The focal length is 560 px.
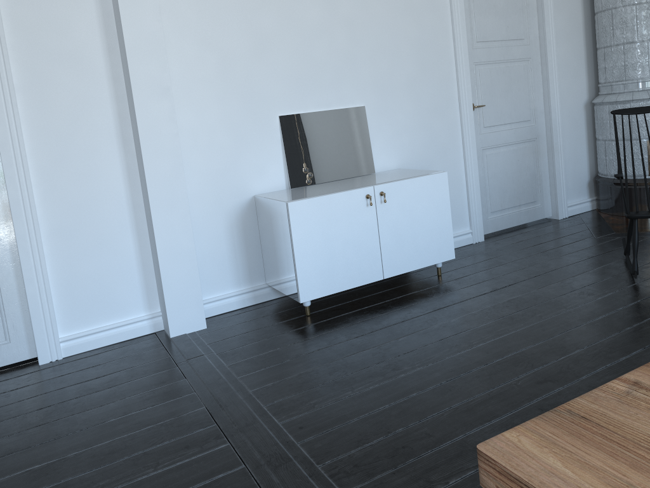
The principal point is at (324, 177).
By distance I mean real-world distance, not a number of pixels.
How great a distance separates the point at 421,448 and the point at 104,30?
9.08ft

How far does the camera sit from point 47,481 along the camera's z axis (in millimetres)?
2067

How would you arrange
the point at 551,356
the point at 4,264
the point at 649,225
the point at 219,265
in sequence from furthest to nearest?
the point at 649,225, the point at 219,265, the point at 4,264, the point at 551,356

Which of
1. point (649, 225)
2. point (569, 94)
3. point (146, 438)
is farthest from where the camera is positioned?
point (569, 94)

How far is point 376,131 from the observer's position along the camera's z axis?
4.20m

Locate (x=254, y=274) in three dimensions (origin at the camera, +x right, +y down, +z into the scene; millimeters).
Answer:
(-476, 661, 3793)

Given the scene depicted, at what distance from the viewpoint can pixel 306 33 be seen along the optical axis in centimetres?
389

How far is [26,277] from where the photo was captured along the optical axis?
10.2 ft

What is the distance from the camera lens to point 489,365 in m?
2.56

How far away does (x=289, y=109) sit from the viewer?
386 cm

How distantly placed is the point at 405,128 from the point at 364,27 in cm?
83

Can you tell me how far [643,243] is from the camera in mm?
4126

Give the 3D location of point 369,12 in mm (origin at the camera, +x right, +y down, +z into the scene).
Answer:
(325, -1214, 4118)

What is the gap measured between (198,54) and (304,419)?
90.0 inches

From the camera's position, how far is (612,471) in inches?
29.1

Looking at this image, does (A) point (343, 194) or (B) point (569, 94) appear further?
(B) point (569, 94)

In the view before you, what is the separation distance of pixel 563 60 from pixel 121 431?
4.63 metres

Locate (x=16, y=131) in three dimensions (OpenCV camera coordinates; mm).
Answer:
(-1692, -249, 3070)

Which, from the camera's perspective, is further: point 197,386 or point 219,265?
point 219,265

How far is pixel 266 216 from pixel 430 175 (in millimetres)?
1130

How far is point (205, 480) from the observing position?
197 centimetres

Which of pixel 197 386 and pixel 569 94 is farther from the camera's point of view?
pixel 569 94

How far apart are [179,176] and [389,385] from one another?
5.59ft
